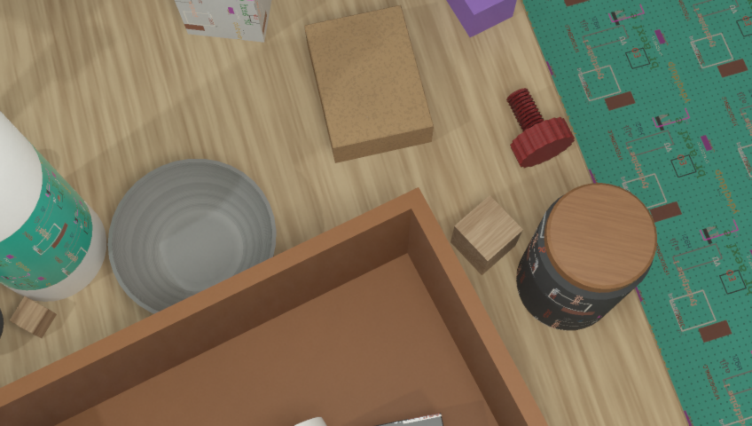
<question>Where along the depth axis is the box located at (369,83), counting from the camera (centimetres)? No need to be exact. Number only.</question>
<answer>78</answer>
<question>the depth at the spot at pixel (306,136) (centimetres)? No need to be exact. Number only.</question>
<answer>81</answer>
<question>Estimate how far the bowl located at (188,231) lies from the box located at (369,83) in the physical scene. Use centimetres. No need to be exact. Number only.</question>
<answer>19</answer>
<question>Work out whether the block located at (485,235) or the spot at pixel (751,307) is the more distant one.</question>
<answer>spot at pixel (751,307)</answer>
